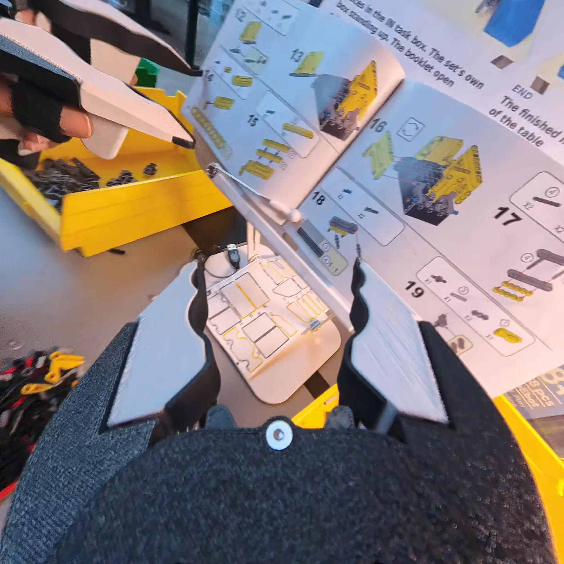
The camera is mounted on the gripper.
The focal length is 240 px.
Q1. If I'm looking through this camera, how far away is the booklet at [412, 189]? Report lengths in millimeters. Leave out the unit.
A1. 148

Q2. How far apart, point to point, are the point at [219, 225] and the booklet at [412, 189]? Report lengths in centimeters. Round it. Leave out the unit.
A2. 33

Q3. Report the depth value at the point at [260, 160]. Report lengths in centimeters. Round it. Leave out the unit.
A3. 19

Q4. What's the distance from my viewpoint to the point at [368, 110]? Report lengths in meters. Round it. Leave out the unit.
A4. 0.16

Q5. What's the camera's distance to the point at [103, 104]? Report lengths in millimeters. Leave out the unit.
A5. 143

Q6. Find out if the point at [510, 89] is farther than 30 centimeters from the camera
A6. No.

